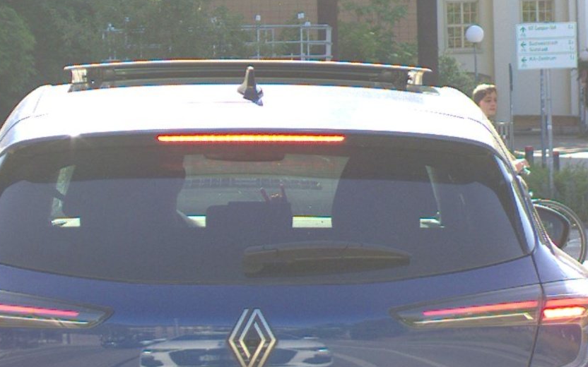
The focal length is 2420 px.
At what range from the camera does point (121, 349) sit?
4871 millimetres

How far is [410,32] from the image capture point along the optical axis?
210 feet

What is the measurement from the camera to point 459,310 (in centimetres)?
500

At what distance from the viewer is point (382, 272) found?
4.92 metres

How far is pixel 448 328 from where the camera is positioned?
489 centimetres

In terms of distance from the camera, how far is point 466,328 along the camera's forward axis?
4.90 meters

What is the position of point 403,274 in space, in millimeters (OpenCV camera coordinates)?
(228, 186, 5001)

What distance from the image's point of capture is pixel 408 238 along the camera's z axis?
5092 mm

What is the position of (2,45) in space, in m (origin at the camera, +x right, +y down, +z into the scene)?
(-6.43, -3.02, 53.50)

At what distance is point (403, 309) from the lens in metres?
4.98

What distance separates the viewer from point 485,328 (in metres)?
4.85

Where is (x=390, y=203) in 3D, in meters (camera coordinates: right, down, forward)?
(0.20, 0.04, 5.11)
